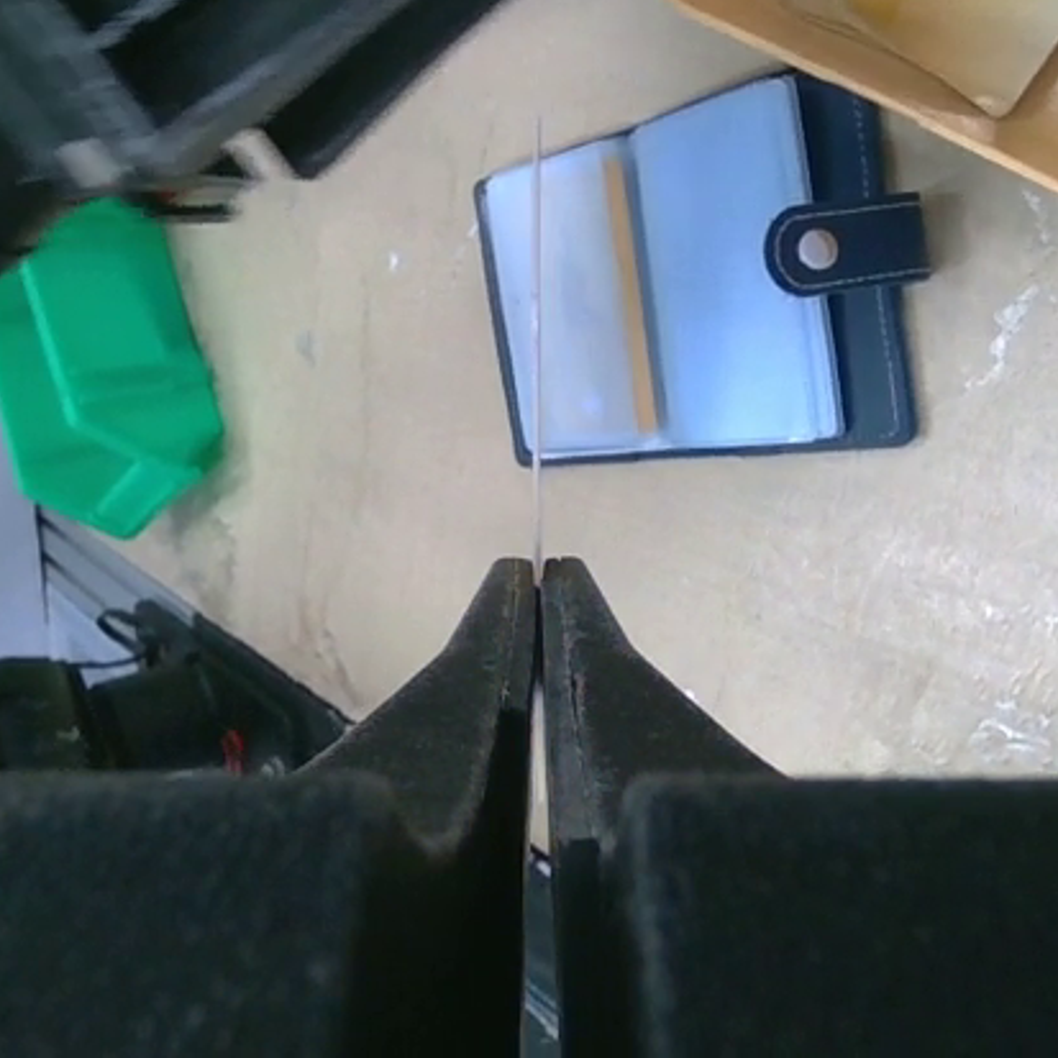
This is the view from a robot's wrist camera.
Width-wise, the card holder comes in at 3.9 inches.
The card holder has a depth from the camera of 12.2 inches.
